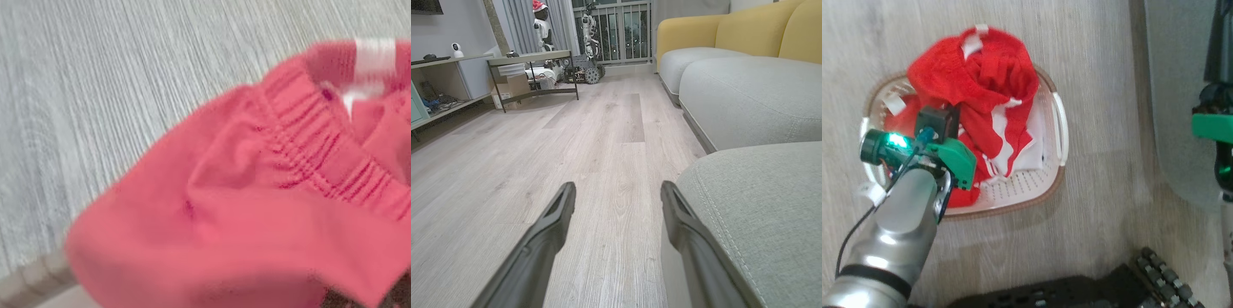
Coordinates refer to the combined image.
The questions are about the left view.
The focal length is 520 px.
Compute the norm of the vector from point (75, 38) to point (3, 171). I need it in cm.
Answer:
Roughly 10.0 cm
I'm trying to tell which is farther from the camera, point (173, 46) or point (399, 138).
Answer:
Point (173, 46)
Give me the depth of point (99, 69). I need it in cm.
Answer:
Roughly 38.4 cm
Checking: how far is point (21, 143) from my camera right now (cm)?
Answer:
Roughly 37.4 cm
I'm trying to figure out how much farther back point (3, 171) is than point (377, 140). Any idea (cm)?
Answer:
Roughly 23.0 cm
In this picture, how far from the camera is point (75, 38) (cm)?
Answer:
Roughly 39.7 cm
